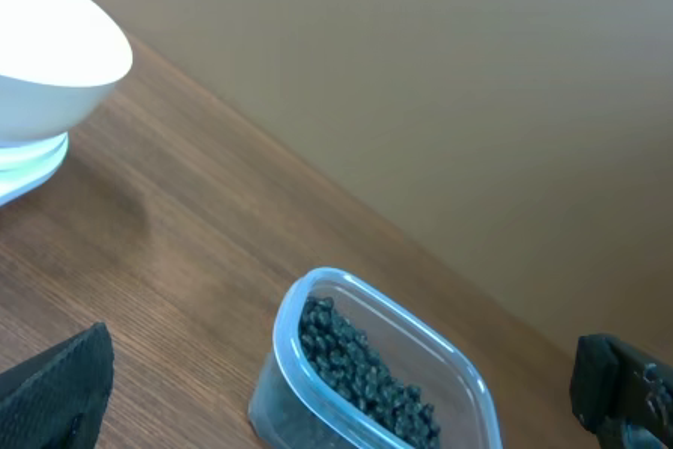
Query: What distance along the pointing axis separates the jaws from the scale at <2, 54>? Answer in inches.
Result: Approx. 10.6 in
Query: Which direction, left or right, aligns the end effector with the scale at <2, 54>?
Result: Left
